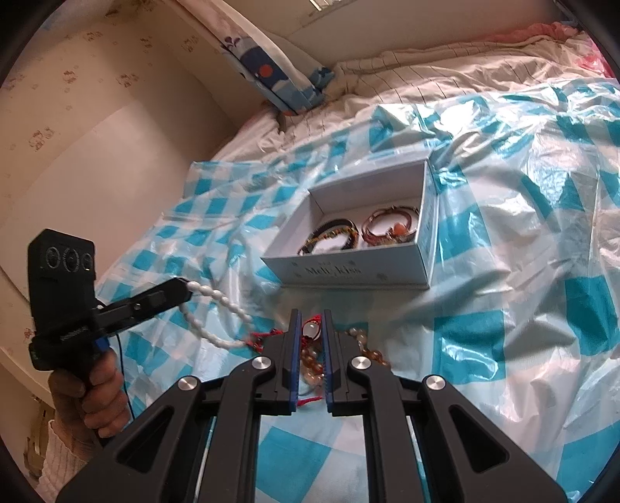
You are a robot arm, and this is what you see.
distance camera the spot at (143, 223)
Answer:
77.2 centimetres
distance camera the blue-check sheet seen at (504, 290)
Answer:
13.2 centimetres
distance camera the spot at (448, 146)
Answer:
27.9 centimetres
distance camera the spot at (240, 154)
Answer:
71.5 centimetres
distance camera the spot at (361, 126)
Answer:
48.4 centimetres
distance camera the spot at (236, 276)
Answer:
33.5 centimetres
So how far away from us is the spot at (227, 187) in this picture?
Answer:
62.9 centimetres
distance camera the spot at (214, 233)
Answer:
54.4 centimetres
